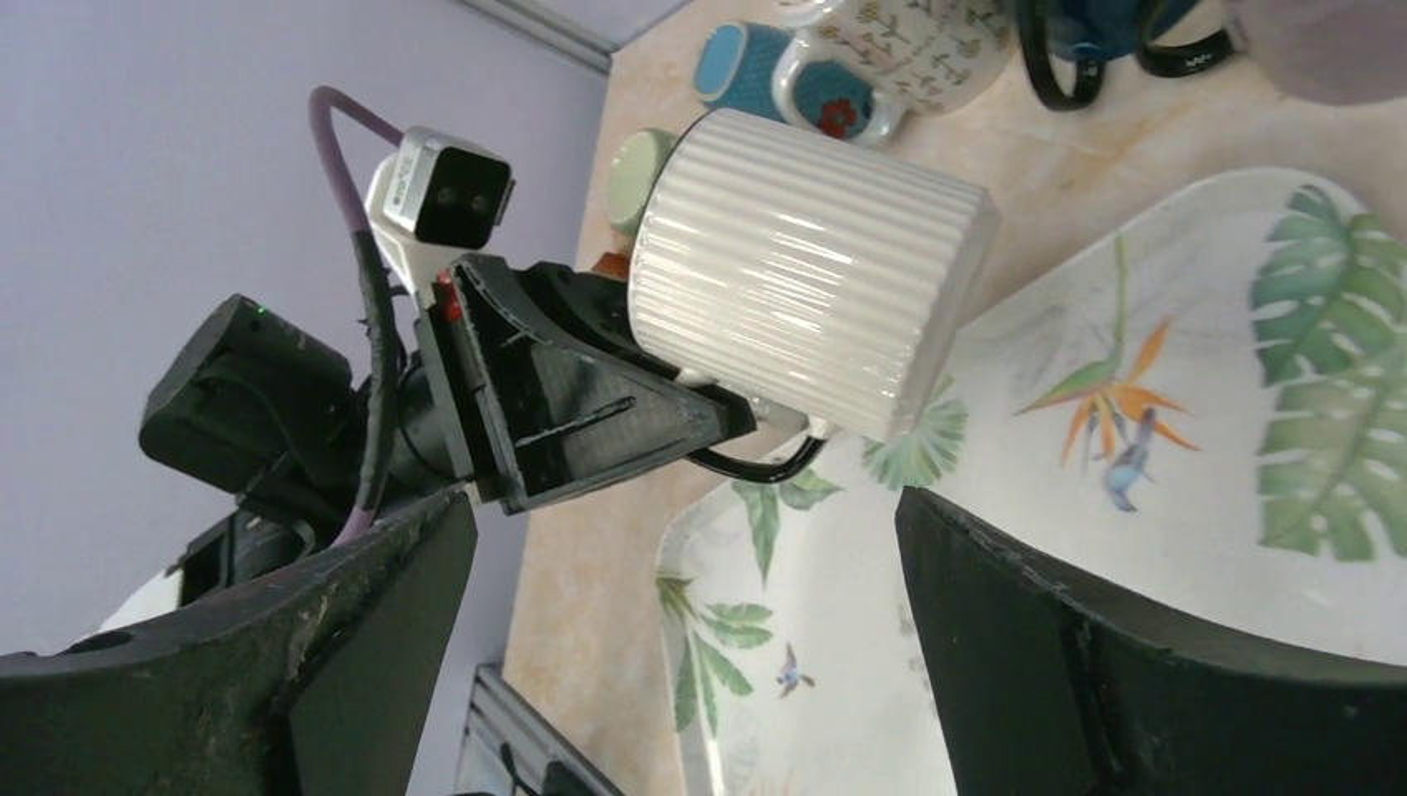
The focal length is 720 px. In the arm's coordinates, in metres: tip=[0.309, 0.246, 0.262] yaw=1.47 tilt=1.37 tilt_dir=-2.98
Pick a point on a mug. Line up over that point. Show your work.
Mug: at (808, 256)
Spot straight below the gripper: (1159, 585)
Gap right in the image ≈ 0.000 m
Gap up in the image ≈ 0.076 m
Image right, in the arm's axes = (cos(yaw), sin(yaw)) = (cos(1.47), sin(1.47)) = (0.101, 0.995)
Image up, in the arm's axes = (-sin(yaw), cos(yaw)) = (-0.995, 0.101)
Move = gap right * image right + gap up * image up = 0.000 * (0.101, 0.995) + 0.076 * (-0.995, 0.101) = (-0.076, 0.008) m
Target = tip + move = (0.309, 0.246) + (-0.076, 0.008) = (0.233, 0.254) m
Length of the move = sqrt((-0.076)^2 + 0.008^2) = 0.076 m
Lined up before the move (within 0.02 m)? 0.076 >= 0.02, so no
